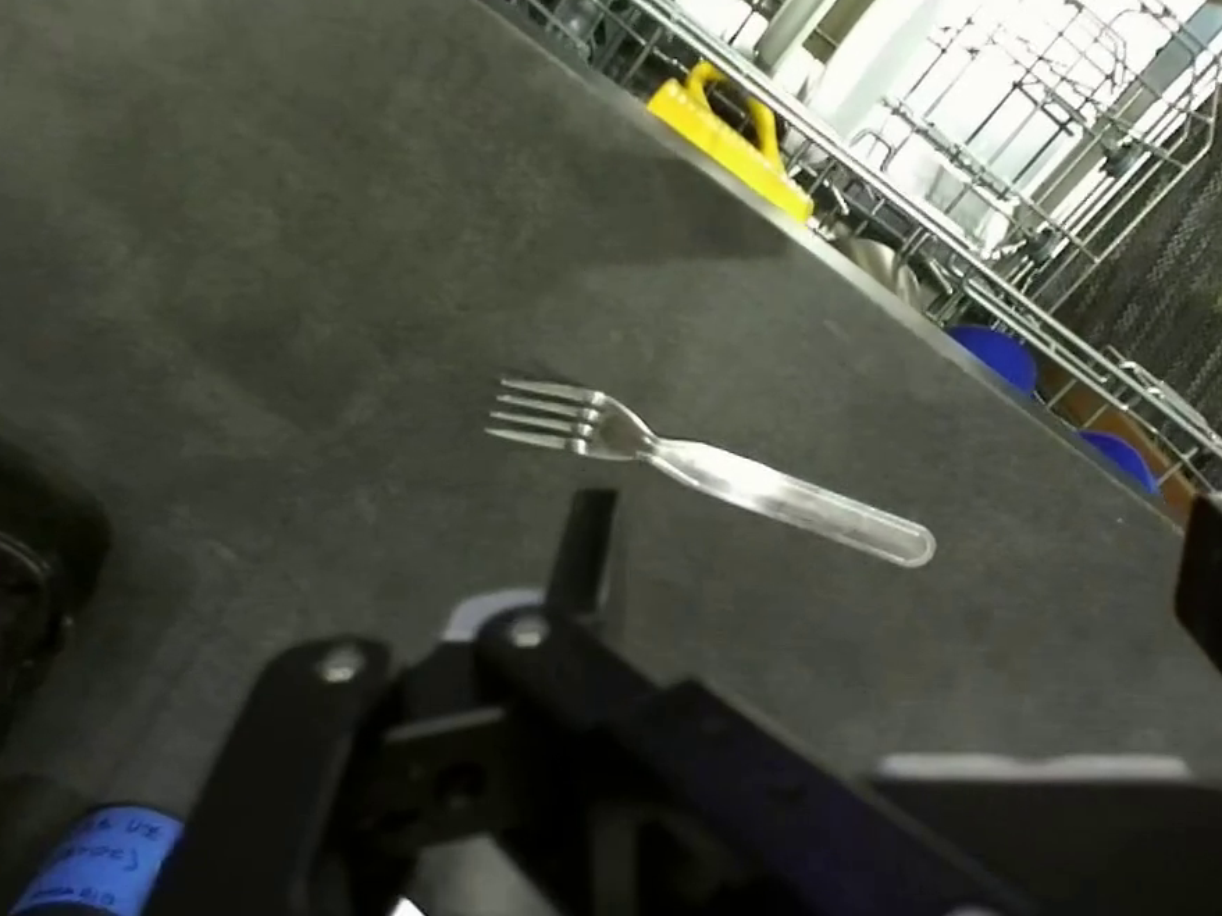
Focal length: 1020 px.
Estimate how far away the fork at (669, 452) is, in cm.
36.4
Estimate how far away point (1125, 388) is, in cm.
56.7
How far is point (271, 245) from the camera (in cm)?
33.3
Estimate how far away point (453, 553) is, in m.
0.375
